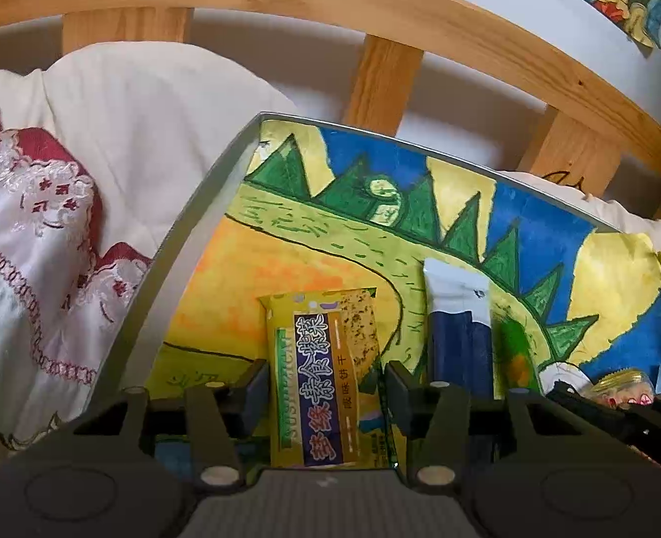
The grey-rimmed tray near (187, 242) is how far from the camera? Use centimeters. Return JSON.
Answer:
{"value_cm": 18.1}
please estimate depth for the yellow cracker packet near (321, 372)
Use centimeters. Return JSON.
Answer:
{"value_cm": 15.6}
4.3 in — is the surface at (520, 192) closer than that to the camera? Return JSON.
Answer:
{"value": false}
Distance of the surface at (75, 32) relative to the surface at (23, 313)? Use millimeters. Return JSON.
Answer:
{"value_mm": 246}
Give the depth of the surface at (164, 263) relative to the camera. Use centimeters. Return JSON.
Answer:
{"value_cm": 16.4}
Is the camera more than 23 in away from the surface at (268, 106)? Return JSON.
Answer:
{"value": false}
